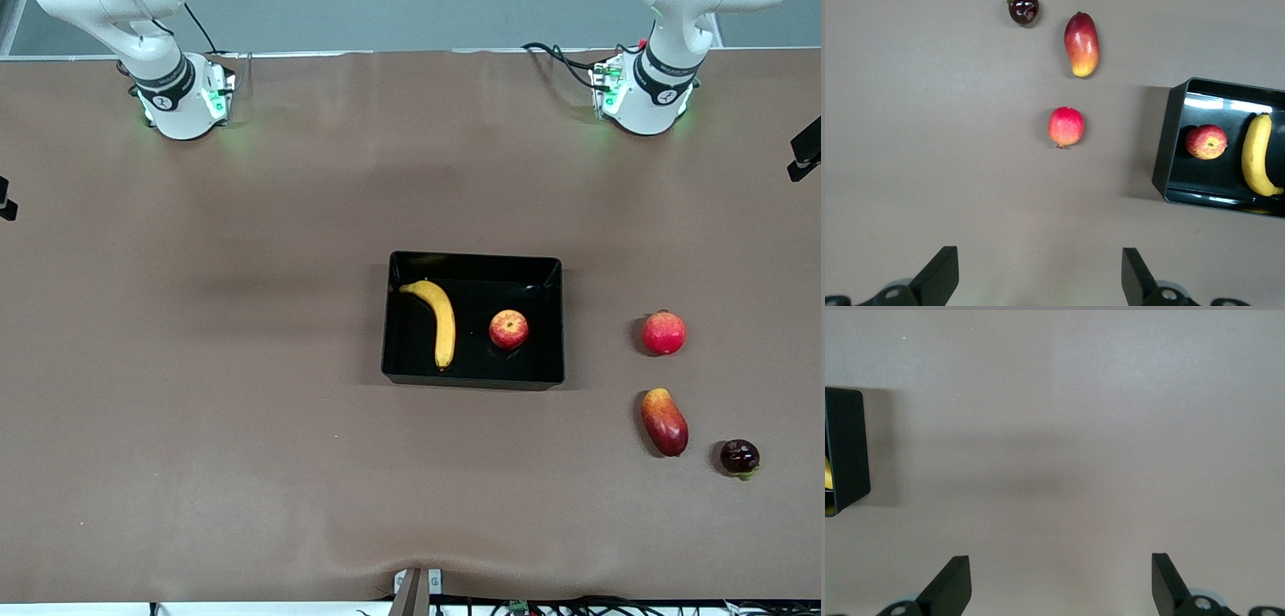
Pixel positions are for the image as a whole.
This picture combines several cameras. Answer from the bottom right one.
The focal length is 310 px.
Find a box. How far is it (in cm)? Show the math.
Pixel: (845, 450)
Opposite edges: (847, 389), (847, 506)
Size in the image = 506 − 389 = 117 px
True size ≈ 22.4 cm
Distance from the camera = focal length × true size / size in the image = 310 × 22.4 / 117 = 59.4 cm
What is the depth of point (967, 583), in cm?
14.8
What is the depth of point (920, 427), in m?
0.636
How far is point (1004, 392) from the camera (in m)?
0.615
